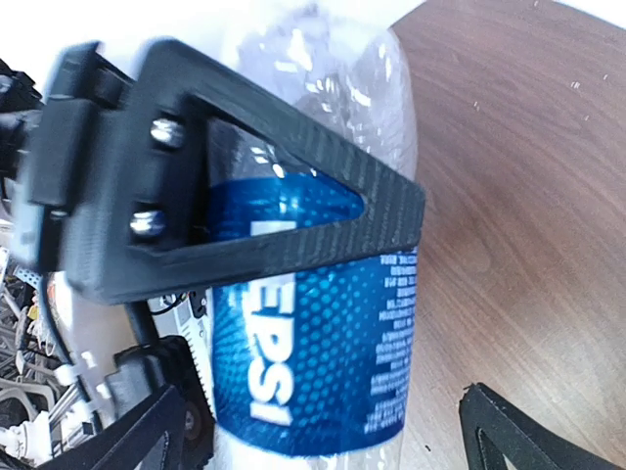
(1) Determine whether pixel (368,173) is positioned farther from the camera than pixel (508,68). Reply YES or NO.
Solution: NO
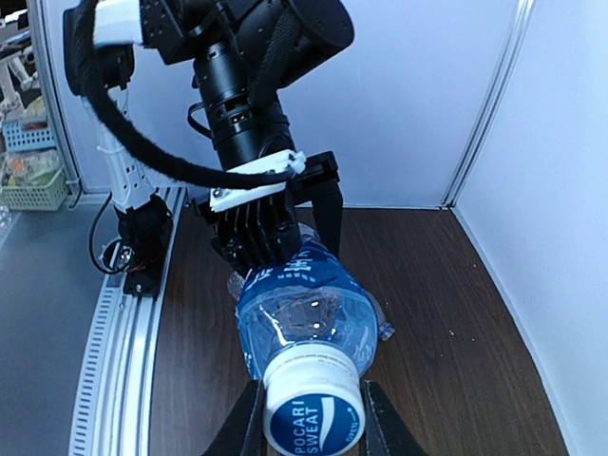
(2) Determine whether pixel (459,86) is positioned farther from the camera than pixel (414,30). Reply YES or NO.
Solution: YES
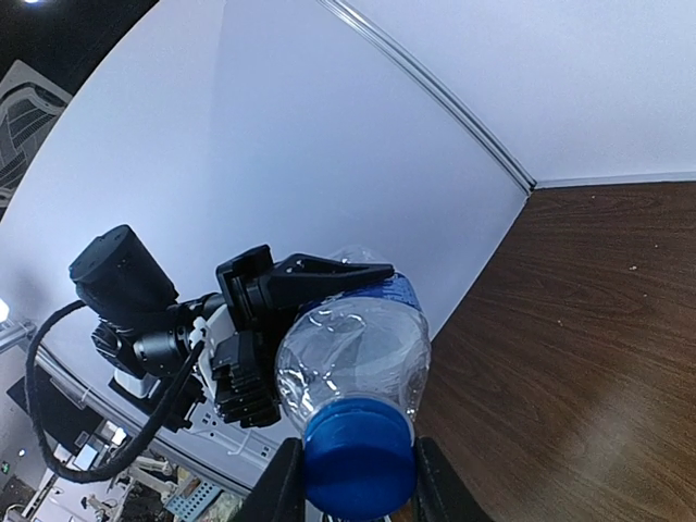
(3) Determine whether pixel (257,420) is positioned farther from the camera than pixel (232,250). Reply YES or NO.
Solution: NO
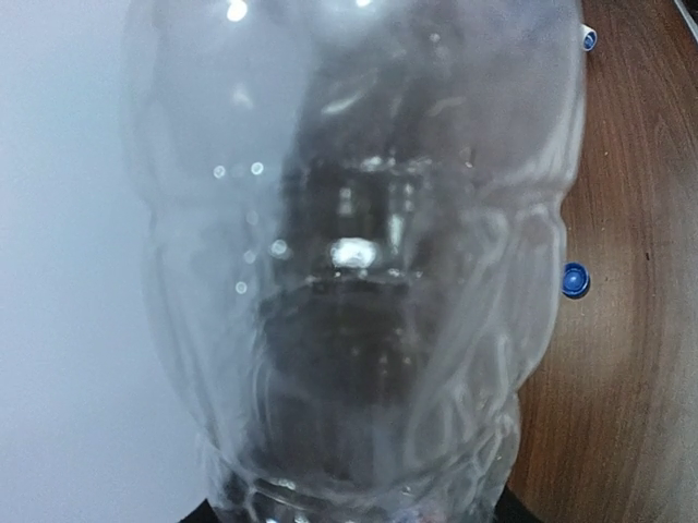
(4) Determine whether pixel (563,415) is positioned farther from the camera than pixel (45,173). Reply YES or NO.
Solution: NO
